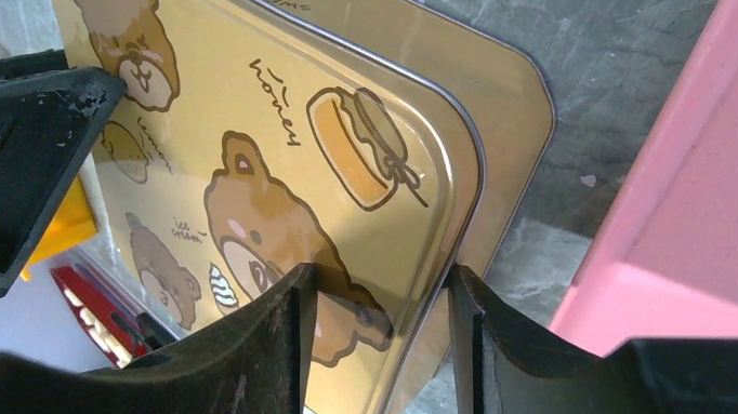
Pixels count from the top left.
Should the hand be moved left or right to match up with the lid @ column 277, row 161?
1) left 2) right

1

Sideways move to line up with the pink tray @ column 720, row 259, please.
1) left by 91 millimetres 2) right by 91 millimetres

2

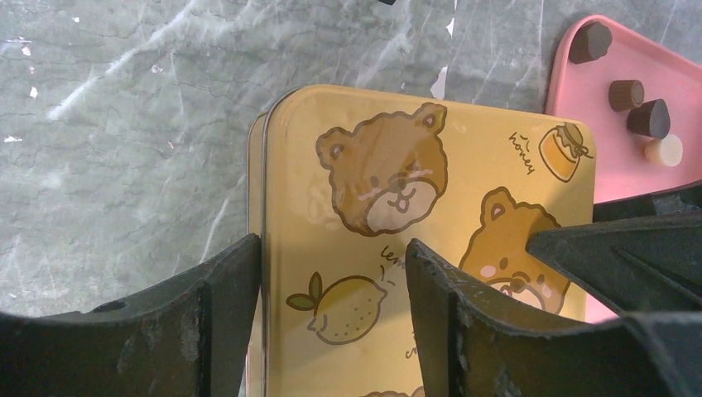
Should the hand be moved left or right to match up with the pink tray @ column 637, row 59?
1) left 2) right

2

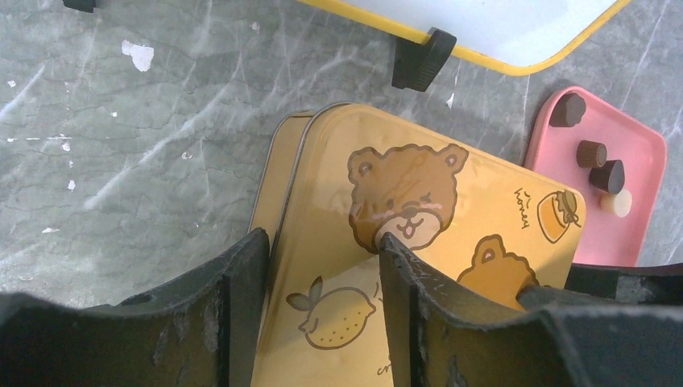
Should the hand be moved left or right to match up with the pink tray @ column 613, row 237?
1) left 2) right

2

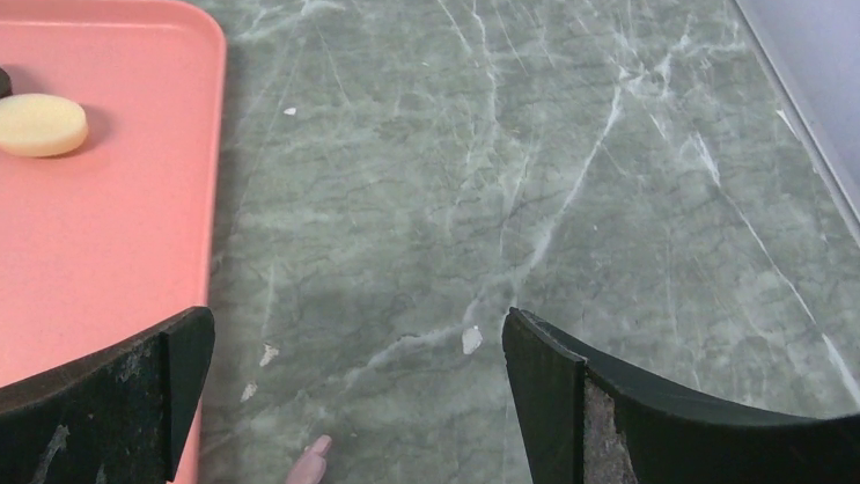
Should the hand be moved left or right to match up with the pink tray @ column 43, row 254?
1) left 2) right

1

